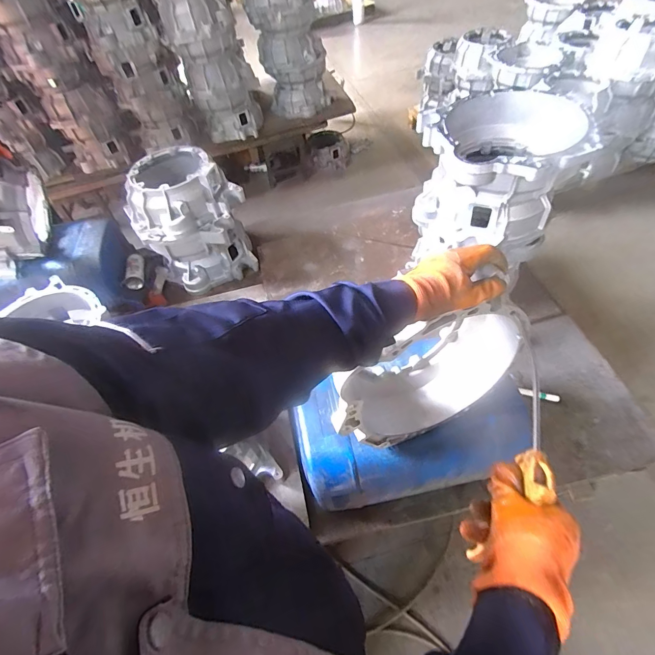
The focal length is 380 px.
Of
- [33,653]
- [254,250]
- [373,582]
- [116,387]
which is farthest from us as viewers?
[254,250]

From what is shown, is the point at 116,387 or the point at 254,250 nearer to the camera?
the point at 116,387

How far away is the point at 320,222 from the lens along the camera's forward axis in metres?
1.624

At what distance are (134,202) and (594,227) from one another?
2143mm

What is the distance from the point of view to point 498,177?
82.1 cm

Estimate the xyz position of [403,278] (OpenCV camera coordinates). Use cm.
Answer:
(8.9, -5.9, 46.1)

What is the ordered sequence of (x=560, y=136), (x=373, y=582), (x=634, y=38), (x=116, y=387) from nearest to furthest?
(x=116, y=387) → (x=560, y=136) → (x=373, y=582) → (x=634, y=38)

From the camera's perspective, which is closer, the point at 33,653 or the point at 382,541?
the point at 33,653

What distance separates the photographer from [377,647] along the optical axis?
3.685ft

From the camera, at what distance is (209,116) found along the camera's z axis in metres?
2.106

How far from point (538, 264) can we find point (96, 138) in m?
2.350

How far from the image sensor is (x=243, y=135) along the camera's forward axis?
2145mm

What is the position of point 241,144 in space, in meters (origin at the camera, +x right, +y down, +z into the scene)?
(-0.506, -1.065, 2.193)

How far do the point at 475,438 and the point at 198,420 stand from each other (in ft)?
2.132

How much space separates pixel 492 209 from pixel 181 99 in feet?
6.046

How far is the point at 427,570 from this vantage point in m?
1.265

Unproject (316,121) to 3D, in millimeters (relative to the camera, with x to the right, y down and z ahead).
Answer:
(-70, -1244, 2285)

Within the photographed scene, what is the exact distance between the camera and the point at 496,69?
1.872m

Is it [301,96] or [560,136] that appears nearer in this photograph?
[560,136]

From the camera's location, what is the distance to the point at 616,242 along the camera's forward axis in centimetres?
192.5

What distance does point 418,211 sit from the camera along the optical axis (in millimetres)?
1065

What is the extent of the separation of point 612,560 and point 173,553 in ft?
4.667

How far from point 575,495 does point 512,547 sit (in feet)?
4.096
